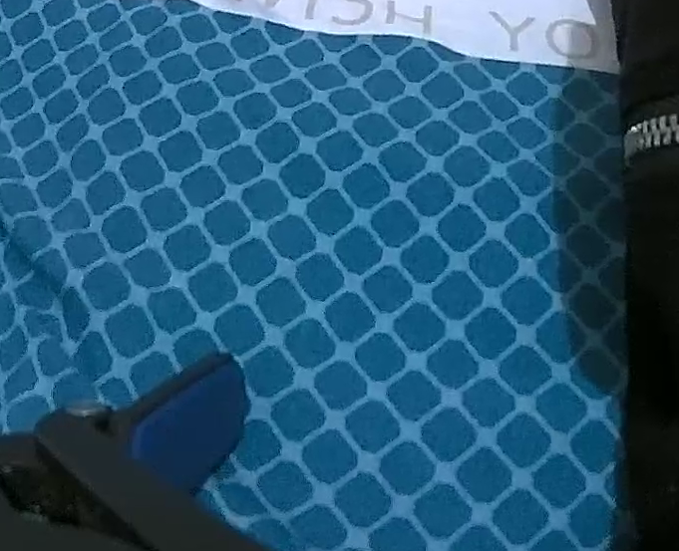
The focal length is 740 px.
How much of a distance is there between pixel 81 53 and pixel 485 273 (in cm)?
12.5

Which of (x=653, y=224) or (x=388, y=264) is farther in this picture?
(x=388, y=264)

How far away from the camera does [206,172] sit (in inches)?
7.01

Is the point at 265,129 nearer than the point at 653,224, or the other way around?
the point at 653,224

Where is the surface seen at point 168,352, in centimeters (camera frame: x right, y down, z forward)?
(-3.7, 1.7, 15.7)

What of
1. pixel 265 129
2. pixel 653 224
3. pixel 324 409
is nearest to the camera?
pixel 653 224

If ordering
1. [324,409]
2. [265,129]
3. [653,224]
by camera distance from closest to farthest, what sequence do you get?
[653,224] < [324,409] < [265,129]

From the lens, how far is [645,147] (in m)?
0.131

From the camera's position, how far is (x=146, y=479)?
8.4cm

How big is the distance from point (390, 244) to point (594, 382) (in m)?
0.056

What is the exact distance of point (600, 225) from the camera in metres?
0.173

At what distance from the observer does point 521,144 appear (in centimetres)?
18.4

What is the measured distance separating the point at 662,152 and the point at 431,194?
6.3 centimetres

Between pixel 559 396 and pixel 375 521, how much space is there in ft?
0.157

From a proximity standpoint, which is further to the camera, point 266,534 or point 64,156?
point 64,156

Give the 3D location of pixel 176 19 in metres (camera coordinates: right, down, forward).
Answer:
(-0.048, -0.071, 0.200)

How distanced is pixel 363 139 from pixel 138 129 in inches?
2.28

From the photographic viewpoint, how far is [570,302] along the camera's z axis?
0.164m

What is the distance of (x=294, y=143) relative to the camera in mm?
183

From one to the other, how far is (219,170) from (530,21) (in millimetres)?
103

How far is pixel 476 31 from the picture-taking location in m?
0.205

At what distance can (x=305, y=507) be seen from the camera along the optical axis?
143 mm

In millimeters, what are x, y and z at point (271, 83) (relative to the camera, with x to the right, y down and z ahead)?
(-19, -50, 192)
